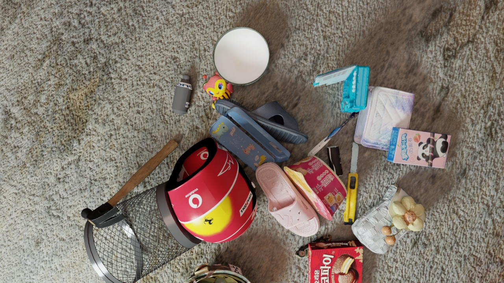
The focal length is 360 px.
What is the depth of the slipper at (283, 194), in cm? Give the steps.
Edges: (257, 167), (312, 235)
Physical size across the line of sight ≈ 23.2 cm
Size in the image = √((312 − 257)² + (235 − 167)²) = 87 px
Depth = focal length × physical size / size in the image = 360 × 23.2 / 87 = 96.0 cm
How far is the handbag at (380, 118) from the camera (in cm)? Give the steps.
Edges: (390, 88), (377, 149)
Physical size across the line of sight ≈ 16.1 cm
Size in the image = √((390 − 377)² + (149 − 88)²) = 62 px
Depth = focal length × physical size / size in the image = 360 × 16.1 / 62 = 93.5 cm
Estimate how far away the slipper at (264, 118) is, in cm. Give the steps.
Edges: (217, 100), (306, 141)
Physical size across the line of sight ≈ 26.4 cm
Size in the image = √((306 − 217)² + (141 − 100)²) = 98 px
Depth = focal length × physical size / size in the image = 360 × 26.4 / 98 = 97.0 cm
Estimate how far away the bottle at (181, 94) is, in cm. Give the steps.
Edges: (186, 74), (179, 114)
Physical size across the line of sight ≈ 11.3 cm
Size in the image = √((186 − 179)² + (114 − 74)²) = 41 px
Depth = focal length × physical size / size in the image = 360 × 11.3 / 41 = 99.2 cm
